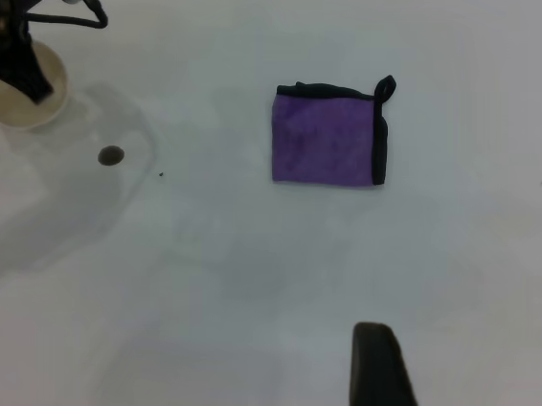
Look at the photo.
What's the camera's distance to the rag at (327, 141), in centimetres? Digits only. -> 58.8
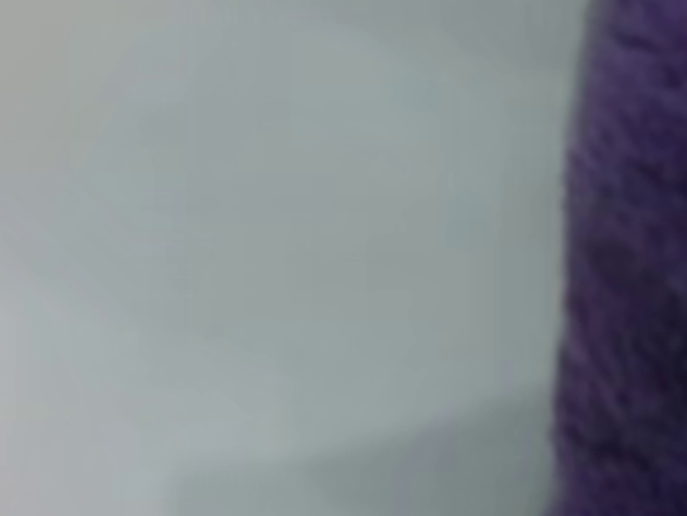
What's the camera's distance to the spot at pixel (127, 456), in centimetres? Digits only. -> 12.9
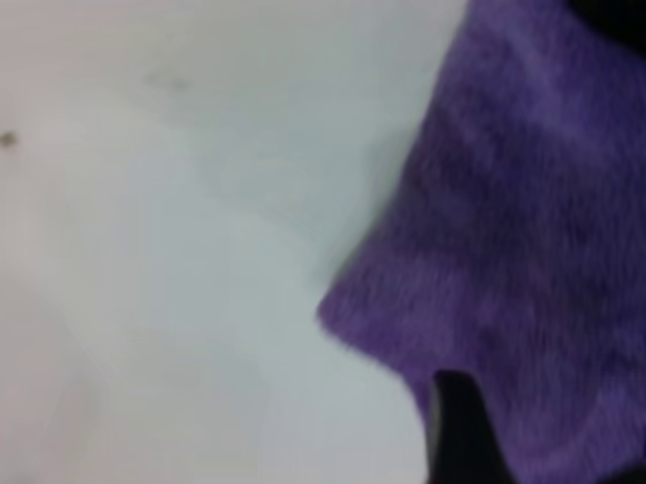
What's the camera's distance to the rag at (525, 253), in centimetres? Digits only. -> 13.1
